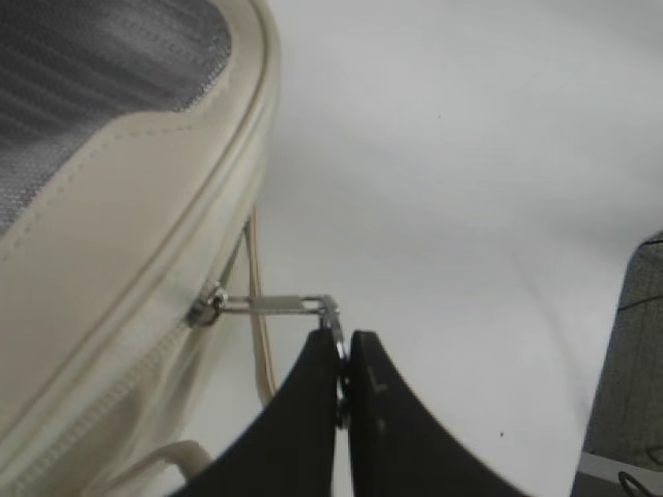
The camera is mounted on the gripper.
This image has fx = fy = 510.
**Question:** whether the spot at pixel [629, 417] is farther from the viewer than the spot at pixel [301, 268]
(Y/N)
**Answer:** Y.

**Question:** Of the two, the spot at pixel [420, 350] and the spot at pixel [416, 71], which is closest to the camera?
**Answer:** spot at pixel [420, 350]

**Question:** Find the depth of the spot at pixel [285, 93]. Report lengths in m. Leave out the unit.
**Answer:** 0.297

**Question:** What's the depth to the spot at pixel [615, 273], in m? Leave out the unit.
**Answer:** 0.274

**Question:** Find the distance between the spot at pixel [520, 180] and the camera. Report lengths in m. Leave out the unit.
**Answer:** 0.294

